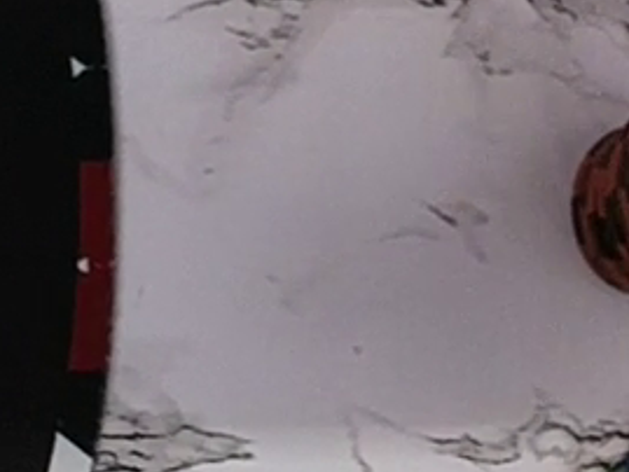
<question>Need depth of pixel (234, 363) from the camera.</question>
<answer>16.8 centimetres.</answer>
<question>Is pixel (78, 442) in excess of 10 centimetres from the lens?</question>
<answer>Yes.</answer>
<question>What is the direct line distance between pixel (132, 407) and pixel (581, 153)?</question>
<answer>11.5 centimetres.</answer>
<question>Checking: how far is pixel (443, 269) from my camera right now?</question>
<answer>17.5 centimetres.</answer>
